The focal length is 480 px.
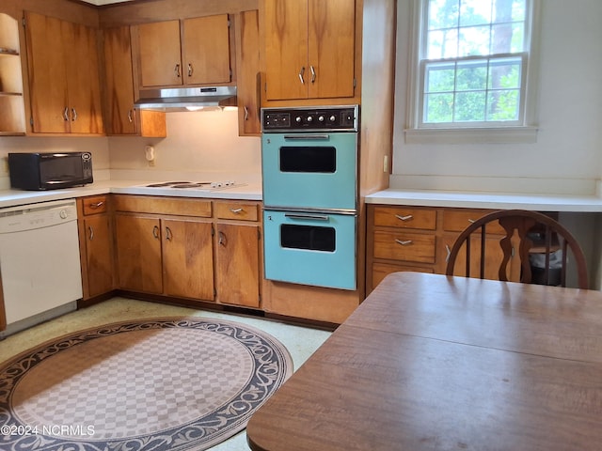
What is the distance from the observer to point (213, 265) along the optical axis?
350 centimetres

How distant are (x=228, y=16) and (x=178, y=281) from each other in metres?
1.99

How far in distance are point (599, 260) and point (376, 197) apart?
1.38 meters

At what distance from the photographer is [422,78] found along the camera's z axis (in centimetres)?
342

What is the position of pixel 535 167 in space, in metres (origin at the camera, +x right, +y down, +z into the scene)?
(1.55, -0.38, 3.16)

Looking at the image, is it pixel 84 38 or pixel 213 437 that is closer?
pixel 213 437

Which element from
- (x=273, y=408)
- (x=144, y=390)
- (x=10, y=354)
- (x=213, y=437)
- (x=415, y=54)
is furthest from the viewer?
(x=415, y=54)

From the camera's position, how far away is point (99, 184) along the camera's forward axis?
160 inches

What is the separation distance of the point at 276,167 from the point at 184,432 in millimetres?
1653

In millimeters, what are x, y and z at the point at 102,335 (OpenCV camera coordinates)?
(-1308, 727, 3145)

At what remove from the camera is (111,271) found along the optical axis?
385cm

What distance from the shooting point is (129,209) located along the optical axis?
3.73 metres

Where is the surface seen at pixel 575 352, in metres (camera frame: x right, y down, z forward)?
(0.60, 0.28, 1.05)

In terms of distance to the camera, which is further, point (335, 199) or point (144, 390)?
point (335, 199)

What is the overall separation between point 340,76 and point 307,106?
272 mm

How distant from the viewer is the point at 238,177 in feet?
13.1

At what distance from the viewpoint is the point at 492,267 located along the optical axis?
2.81 metres

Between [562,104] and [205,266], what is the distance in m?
2.64

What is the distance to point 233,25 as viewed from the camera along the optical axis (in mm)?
3461

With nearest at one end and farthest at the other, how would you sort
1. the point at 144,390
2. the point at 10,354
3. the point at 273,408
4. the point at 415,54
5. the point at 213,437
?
the point at 273,408
the point at 213,437
the point at 144,390
the point at 10,354
the point at 415,54

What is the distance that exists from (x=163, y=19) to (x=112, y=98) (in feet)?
2.62

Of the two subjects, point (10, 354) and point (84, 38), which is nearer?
point (10, 354)

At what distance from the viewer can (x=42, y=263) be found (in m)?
3.26
